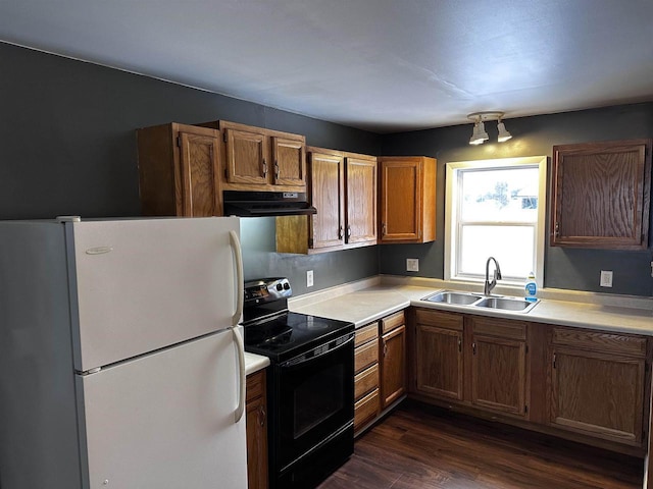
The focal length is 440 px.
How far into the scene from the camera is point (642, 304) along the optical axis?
3.17 meters

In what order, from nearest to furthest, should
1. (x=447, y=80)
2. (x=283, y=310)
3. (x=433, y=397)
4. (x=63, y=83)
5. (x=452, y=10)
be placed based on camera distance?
(x=452, y=10)
(x=63, y=83)
(x=447, y=80)
(x=283, y=310)
(x=433, y=397)

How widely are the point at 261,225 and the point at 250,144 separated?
0.70 m

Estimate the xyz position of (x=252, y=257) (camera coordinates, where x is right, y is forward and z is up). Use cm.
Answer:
(-49, 293, -9)

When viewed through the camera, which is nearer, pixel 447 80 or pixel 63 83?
pixel 63 83

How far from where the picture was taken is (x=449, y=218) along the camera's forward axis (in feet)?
13.1

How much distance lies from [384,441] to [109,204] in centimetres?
237

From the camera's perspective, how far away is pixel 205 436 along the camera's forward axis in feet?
5.88

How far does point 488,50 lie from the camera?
6.42ft

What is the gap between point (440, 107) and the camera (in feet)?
10.3

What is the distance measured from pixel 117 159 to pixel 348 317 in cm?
174

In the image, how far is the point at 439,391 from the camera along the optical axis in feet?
11.5

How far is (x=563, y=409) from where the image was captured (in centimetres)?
300

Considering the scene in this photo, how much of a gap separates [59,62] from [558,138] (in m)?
3.31

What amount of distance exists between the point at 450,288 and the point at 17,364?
3.27 metres

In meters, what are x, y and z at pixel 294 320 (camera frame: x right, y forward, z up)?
(-0.21, 2.92, -0.50)

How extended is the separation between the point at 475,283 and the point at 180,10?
316cm

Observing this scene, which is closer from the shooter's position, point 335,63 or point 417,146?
point 335,63

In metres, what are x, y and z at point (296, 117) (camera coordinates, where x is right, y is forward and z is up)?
(-0.22, 3.28, 0.95)

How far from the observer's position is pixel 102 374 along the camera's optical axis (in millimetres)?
1417

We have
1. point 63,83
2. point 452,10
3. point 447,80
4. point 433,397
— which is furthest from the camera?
point 433,397

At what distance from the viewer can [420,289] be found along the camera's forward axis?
4055mm

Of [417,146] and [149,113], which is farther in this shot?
[417,146]
